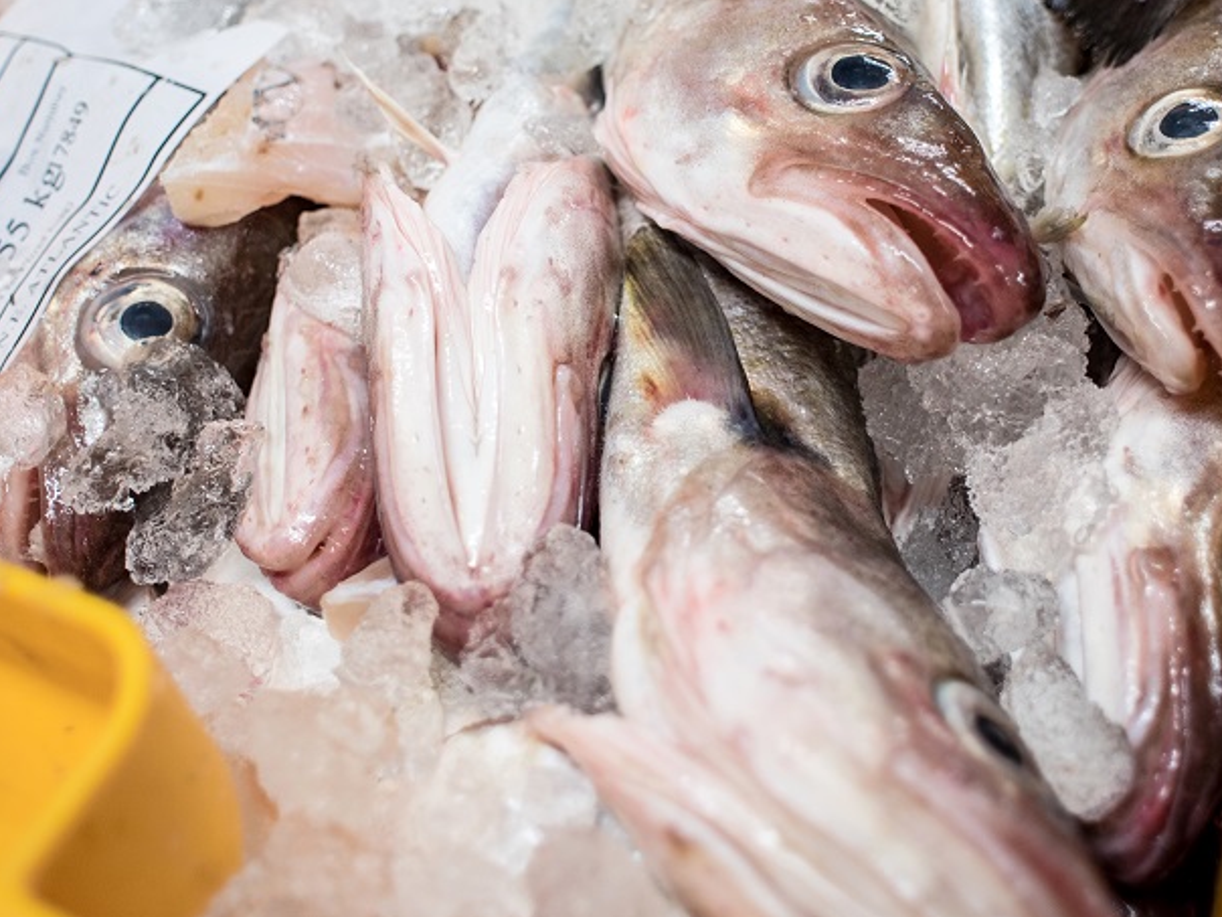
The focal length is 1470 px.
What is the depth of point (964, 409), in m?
0.396
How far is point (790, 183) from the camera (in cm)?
37.0
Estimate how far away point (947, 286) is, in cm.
35.6
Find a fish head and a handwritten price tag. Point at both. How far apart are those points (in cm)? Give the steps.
Fish head: pixel (1182, 598), depth ≈ 32.4 cm
Handwritten price tag: pixel (29, 183), depth ≈ 47.9 cm
Difference across the image ≈ 33.7 cm
Depth difference = 47.9 − 32.4 = 15.5 cm
Straight-line distance = √(difference across the image² + depth difference²) = √(33.7² + 15.5²) = 37.1 cm
